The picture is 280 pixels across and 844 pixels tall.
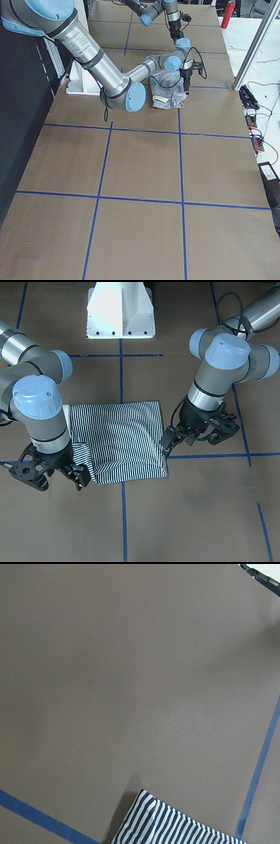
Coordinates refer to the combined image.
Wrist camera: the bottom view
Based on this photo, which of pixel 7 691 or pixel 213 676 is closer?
pixel 7 691

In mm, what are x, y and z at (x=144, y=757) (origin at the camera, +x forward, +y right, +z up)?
(267, 5, -53)

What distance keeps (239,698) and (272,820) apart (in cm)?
14.7

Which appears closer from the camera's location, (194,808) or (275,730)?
(194,808)

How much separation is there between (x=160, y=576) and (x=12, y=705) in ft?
0.735

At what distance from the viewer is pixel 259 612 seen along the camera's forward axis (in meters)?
0.382

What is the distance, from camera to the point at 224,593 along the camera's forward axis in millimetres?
362

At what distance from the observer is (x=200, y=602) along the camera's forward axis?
0.341 m

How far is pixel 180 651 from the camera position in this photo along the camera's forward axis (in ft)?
1.025

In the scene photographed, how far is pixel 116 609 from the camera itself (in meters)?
0.291

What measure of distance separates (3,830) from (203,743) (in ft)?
0.669

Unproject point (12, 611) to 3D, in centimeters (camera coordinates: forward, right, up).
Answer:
(24.7, -11.6, 8.4)

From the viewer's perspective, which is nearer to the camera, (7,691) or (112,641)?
(7,691)

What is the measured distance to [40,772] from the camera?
227 millimetres

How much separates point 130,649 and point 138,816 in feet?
0.544

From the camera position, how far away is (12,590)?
25.1cm

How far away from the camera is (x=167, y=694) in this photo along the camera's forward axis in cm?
29.3
